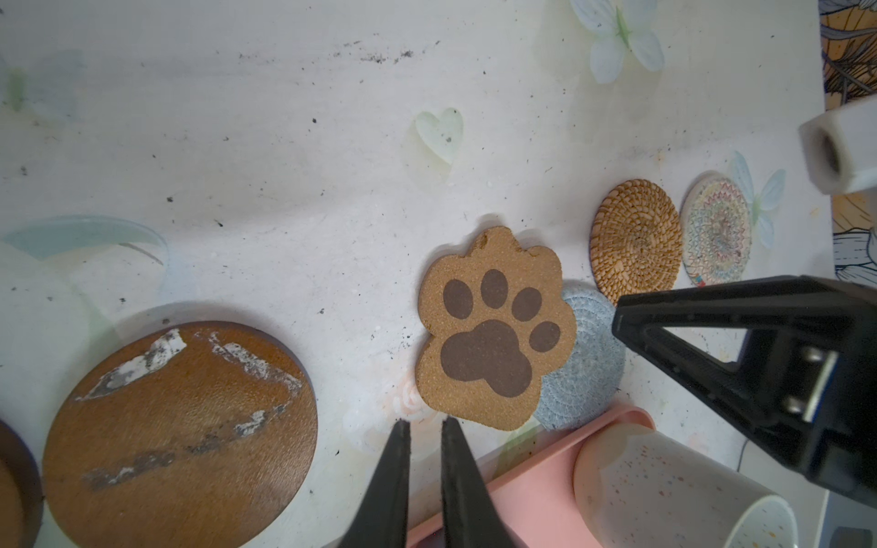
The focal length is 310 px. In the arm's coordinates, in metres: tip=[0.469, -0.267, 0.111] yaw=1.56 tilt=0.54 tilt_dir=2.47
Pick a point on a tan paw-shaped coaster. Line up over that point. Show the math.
Tan paw-shaped coaster: at (498, 318)
Going straight down, the gripper lands at: (373, 346)
Offset right in the image ~ 0.085 m
Offset up in the image ~ 0.010 m
Image right, in the arm's axes = (cos(yaw), sin(yaw)) = (cos(1.56), sin(1.56)) = (0.011, 1.000)
Image up, in the arm's axes = (-sin(yaw), cos(yaw)) = (-1.000, 0.011)
Move = offset right * image right + offset up * image up = 0.085 * (0.011, 1.000) + 0.010 * (-1.000, 0.011) = (-0.009, 0.085) m
New position = tip + move = (0.469, -0.267) + (-0.009, 0.085) = (0.460, -0.182) m
Distance to move = sqrt((-0.009)**2 + 0.085**2) = 0.085 m
Lined up to begin with (within 0.02 m)? 0.085 >= 0.02, so no
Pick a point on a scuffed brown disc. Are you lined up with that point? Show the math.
Scuffed brown disc: at (181, 444)
Going straight down, the gripper lands at: (373, 346)
Offset right in the image ~ -0.094 m
Offset up in the image ~ -0.032 m
Image right, in the arm's axes = (cos(yaw), sin(yaw)) = (cos(1.56), sin(1.56)) = (0.011, 1.000)
Image up, in the arm's axes = (-sin(yaw), cos(yaw)) = (-1.000, 0.011)
Move = offset right * image right + offset up * image up = -0.094 * (0.011, 1.000) + (-0.032) * (-1.000, 0.011) = (0.031, -0.094) m
New position = tip + move = (0.469, -0.267) + (0.031, -0.094) = (0.500, -0.361) m
Distance to move = sqrt(0.031**2 + (-0.094)**2) = 0.099 m
Lined up (within 0.02 m)? 0.099 >= 0.02, so no
